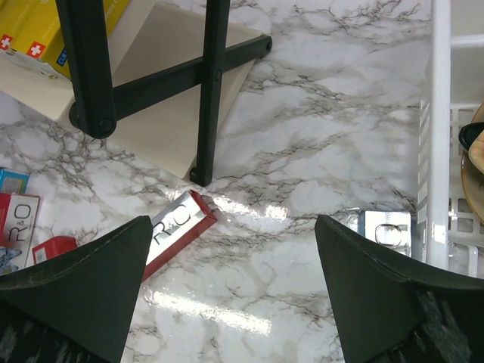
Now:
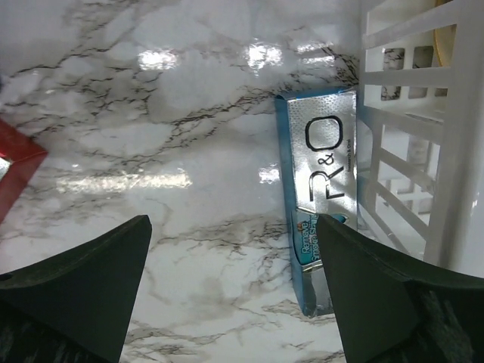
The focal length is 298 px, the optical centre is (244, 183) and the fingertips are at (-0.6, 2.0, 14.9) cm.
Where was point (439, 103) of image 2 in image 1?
[483, 238]
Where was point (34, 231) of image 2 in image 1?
[188, 267]
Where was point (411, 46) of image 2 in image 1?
[455, 197]
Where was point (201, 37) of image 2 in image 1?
[319, 175]
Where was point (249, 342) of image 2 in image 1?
out of view
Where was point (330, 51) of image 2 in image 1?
[399, 193]
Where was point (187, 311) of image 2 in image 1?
out of view
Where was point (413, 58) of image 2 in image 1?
[458, 205]
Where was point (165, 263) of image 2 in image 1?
[260, 316]
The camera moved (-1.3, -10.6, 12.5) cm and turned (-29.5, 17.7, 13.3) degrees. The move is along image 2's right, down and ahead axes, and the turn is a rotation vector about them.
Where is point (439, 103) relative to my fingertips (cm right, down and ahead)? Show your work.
Match in image 1: (483, 238)
Lens distortion: small
Corrected for the turn = (483, 238) rotated by (29.5, -17.7, -13.3) degrees = (358, 42)
Shift in x = 358 - 439 = -81 px
Pixels from centre = 358 - 244 = 114 px
Depth = (focal length * move right - pixels from centre * move ahead) / shift = (298 * (-1.3) - 114 * 12.5) / (-81) = (-387.4 - 1425) / (-81) = -1812.4 / (-81) = 22.4 cm
Right of the camera: about 14.9 cm
Down from the camera: about -6.1 cm
Offset = (right, down, depth) - fingertips = (14.9, -6.1, 22.4) - (-0.6, 2.0, 14.9) = (15.5, -8.1, 7.5) cm
Between the fingers? no
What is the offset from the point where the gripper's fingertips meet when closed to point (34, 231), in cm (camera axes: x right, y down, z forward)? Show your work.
Match in image 1: (188, 267)
Lens distortion: small
Corrected for the turn = (188, 267) rotated by (29.5, -17.7, -13.3) degrees = (90, 134)
Shift in y = 134 - 231 = -97 px
Pixels from centre = 134 - 183 = -49 px
Depth = (focal length * move down - pixels from centre * move ahead) / shift = (298 * (-10.6) - (-49) * 12.5) / (-97) = (-3158.8 - (-612.5)) / (-97) = -2546.3 / (-97) = 26.3 cm
Right of the camera: about -18.8 cm
Down from the camera: about 4.4 cm
Offset = (right, down, depth) - fingertips = (-18.8, 4.4, 26.3) - (-0.6, 2.0, 14.9) = (-18.2, 2.4, 11.4) cm
Between the fingers? no
